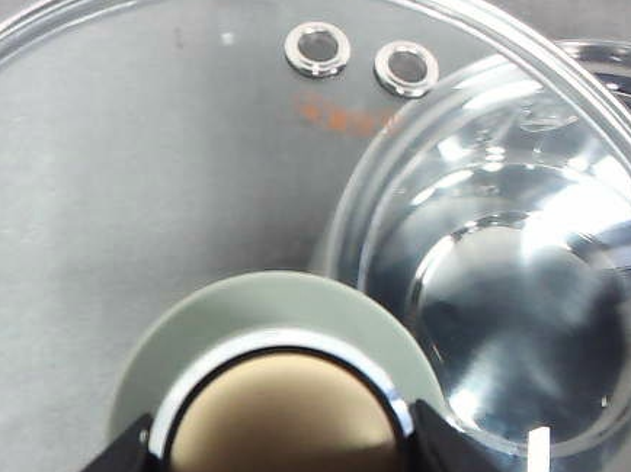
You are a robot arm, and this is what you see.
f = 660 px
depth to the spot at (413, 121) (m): 0.310
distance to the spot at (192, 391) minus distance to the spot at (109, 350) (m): -0.296
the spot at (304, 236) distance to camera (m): 0.427
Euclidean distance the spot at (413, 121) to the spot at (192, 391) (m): 0.229
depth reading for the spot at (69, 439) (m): 0.385
